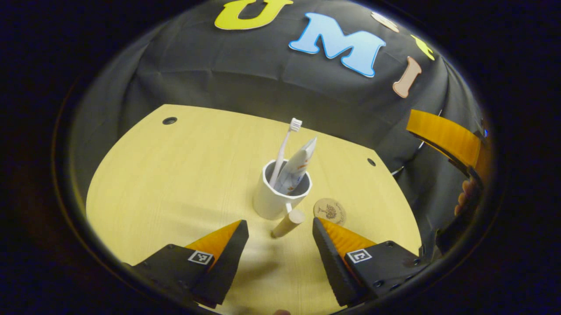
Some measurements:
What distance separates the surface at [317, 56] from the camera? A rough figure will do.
About 0.41 m from the camera.
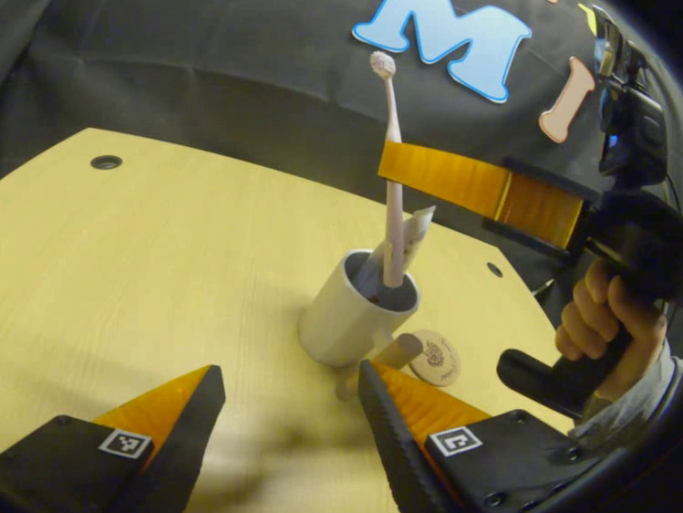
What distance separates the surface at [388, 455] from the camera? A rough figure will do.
About 0.09 m from the camera.
